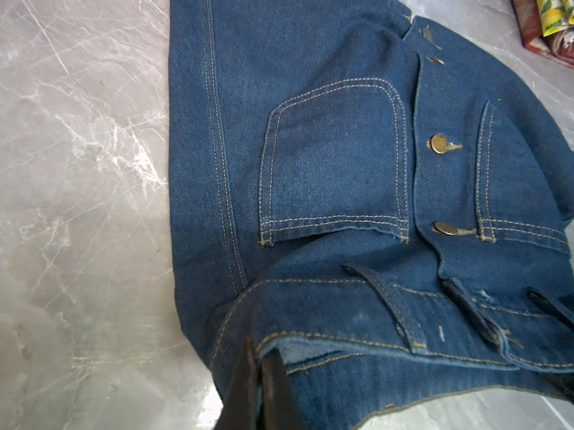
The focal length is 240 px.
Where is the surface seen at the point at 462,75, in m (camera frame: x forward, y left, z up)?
(0.280, -0.186, 0.141)

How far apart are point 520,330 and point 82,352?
28.6cm

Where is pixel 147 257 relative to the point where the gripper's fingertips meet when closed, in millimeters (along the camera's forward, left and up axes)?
(68, 88, 21)

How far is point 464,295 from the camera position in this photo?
17.5 centimetres

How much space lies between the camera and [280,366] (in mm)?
76

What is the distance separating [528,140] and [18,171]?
451 mm

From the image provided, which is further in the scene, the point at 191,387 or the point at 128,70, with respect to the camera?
the point at 128,70

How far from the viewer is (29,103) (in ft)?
0.51

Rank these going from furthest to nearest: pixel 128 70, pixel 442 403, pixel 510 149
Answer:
pixel 510 149 > pixel 442 403 > pixel 128 70

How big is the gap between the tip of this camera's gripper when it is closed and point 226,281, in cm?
8.2

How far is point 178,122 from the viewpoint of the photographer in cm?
18.9

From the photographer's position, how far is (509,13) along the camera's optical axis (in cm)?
40.8

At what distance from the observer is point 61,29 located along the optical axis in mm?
176

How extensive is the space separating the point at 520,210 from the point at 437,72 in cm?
14.2

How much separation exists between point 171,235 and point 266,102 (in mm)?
130

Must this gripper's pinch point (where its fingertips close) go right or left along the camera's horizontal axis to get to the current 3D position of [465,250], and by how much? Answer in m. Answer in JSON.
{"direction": "right", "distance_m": 0.144}

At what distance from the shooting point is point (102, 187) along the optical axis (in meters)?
0.16

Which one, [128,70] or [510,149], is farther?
[510,149]

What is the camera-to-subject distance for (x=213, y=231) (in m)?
0.18

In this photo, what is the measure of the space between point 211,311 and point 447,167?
8.86 inches

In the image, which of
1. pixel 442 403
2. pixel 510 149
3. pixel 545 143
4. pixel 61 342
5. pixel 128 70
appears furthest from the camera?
pixel 545 143

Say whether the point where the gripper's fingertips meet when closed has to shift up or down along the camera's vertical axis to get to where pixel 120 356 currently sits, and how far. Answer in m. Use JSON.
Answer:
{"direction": "down", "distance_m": 0.036}

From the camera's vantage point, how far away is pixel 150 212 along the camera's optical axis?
16.9 centimetres

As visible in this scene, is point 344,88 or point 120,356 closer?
point 120,356

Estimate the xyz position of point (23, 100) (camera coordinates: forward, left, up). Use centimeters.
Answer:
(15.6, 19.6, 8.0)

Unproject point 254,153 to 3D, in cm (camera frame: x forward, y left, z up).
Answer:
(19.4, 2.8, 4.7)

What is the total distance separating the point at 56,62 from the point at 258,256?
21.5 centimetres
